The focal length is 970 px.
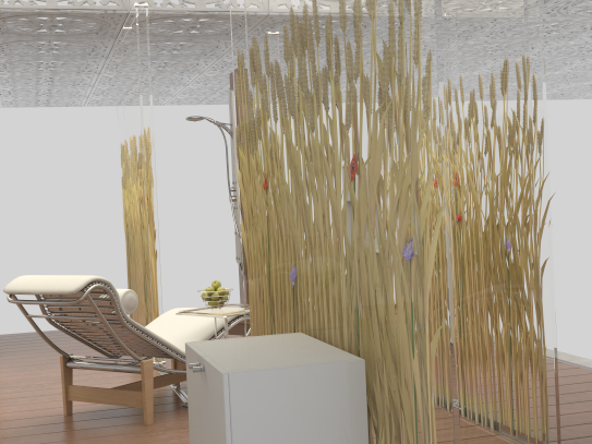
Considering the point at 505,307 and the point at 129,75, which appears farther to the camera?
the point at 129,75

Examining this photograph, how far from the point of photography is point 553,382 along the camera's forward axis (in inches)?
162

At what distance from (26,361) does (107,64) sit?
4476 millimetres

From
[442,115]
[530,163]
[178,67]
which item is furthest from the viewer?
[178,67]

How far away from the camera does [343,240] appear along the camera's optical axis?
254 cm

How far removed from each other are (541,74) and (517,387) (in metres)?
1.38

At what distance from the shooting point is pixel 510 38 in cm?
417

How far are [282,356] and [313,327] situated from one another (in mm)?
357

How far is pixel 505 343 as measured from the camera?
14.3 feet

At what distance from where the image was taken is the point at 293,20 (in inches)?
114

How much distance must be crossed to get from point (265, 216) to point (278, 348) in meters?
0.82

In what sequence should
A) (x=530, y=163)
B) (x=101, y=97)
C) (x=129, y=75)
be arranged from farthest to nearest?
(x=101, y=97), (x=129, y=75), (x=530, y=163)

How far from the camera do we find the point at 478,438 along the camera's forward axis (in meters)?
4.46

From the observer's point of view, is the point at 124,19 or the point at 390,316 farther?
the point at 124,19

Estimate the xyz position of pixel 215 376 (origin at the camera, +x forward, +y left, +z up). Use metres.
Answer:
(2.40, 0.20, -0.38)

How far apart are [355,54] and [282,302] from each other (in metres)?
1.09

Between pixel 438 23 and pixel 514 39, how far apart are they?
7.20 ft

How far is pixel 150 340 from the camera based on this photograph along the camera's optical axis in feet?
17.0

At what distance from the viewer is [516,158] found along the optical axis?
4.18m

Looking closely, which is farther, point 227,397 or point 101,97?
point 101,97

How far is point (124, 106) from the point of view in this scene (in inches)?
314

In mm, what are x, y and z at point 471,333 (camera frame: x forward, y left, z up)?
(4707, -859, -544)

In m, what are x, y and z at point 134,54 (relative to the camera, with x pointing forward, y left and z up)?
(7.09, 1.18, 1.23)
